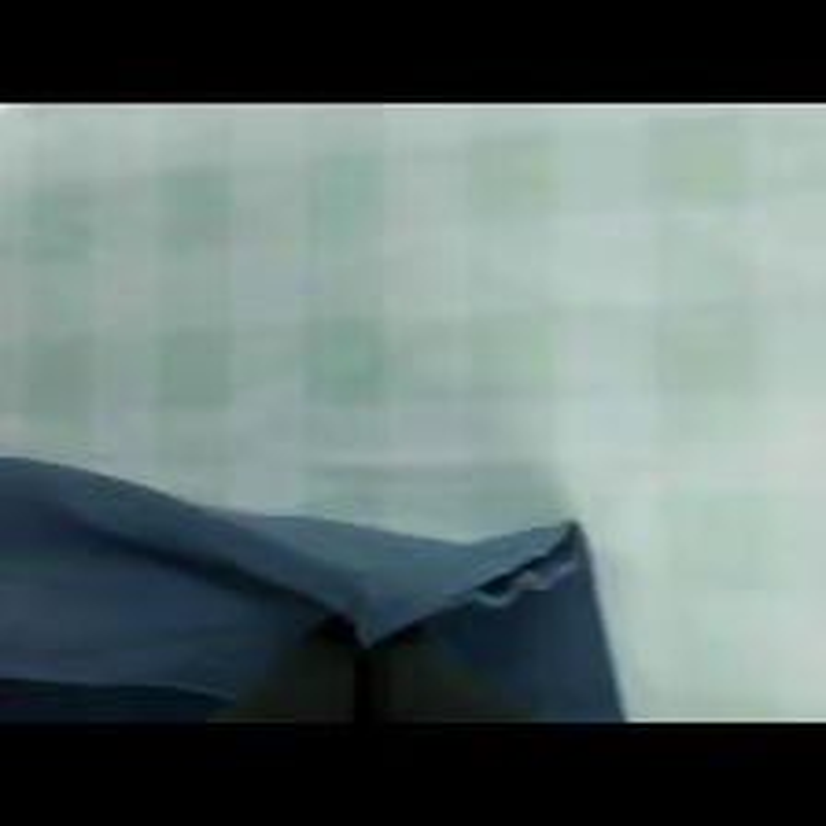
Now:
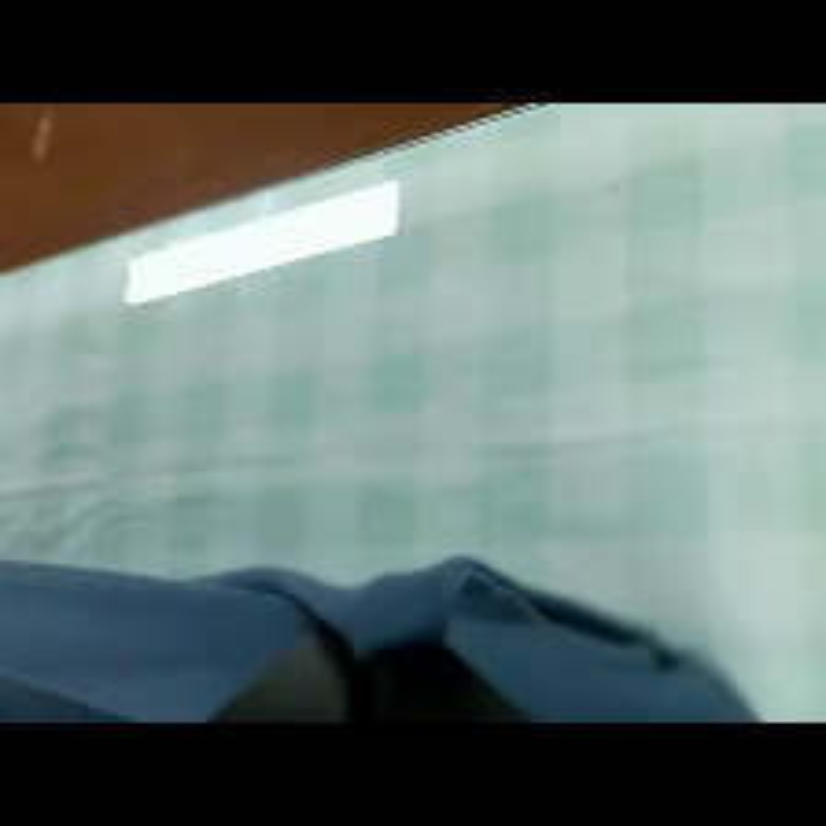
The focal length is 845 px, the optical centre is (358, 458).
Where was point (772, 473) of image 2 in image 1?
[618, 504]
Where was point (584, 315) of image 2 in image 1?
[425, 308]
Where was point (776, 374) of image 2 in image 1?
[625, 397]
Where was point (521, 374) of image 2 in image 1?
[353, 370]
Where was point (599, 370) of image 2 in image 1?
[441, 375]
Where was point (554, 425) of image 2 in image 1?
[391, 434]
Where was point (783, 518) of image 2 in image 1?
[626, 551]
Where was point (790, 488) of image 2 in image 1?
[635, 521]
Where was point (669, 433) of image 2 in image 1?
[515, 452]
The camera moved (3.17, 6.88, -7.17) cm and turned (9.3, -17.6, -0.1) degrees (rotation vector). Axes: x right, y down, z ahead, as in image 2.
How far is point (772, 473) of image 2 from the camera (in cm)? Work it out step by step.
Match in image 1: (618, 504)
Lens distortion: small
Corrected for the turn = (618, 504) rotated by (-9.3, 17.6, 0.1) degrees = (955, 665)
Shift in y = 665 - 473 = 192 px
Pixels from centre = 665 - 458 = 207 px
Depth = (focal length * move down - pixels from centre * move ahead) / shift = (845 * 6.88 - 207 * (-7.17)) / 192 = (5813.6 - (-1484.19)) / 192 = 7297.79 / 192 = 38.0 cm
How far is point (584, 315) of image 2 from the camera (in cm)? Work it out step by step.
Match in image 1: (425, 308)
Lens distortion: small
Corrected for the turn = (425, 308) rotated by (-9.3, 17.6, 0.1) degrees = (699, 442)
Shift in y = 442 - 315 = 127 px
Pixels from centre = 442 - 458 = -16 px
Depth = (focal length * move down - pixels from centre * move ahead) / shift = (845 * 6.88 - (-16) * (-7.17)) / 127 = (5813.6 - 114.72) / 127 = 5698.88 / 127 = 44.9 cm
